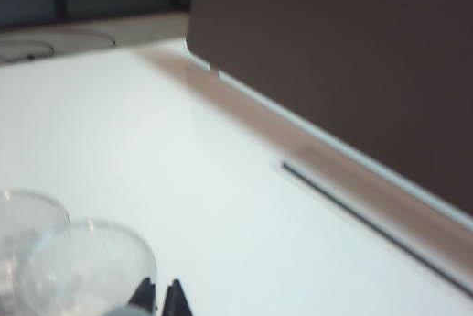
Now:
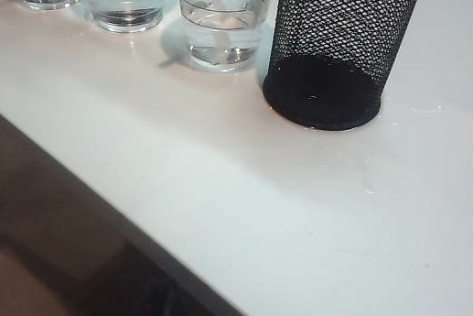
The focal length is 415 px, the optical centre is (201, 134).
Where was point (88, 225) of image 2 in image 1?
out of view
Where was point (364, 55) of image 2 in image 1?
out of view
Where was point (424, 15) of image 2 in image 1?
out of view
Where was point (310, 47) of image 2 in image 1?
out of view
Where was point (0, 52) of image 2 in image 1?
out of view
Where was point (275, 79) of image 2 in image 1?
out of view
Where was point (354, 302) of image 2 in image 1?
out of view
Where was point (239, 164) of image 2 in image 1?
out of view
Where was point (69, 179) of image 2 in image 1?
out of view
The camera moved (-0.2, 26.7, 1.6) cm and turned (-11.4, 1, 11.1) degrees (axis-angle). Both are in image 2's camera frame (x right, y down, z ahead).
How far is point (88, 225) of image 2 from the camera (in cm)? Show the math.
Match in image 1: out of view, so can't triangulate
Depth: about 110.5 cm
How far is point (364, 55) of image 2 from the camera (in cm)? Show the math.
Match in image 1: out of view, so can't triangulate
Depth: about 25.0 cm
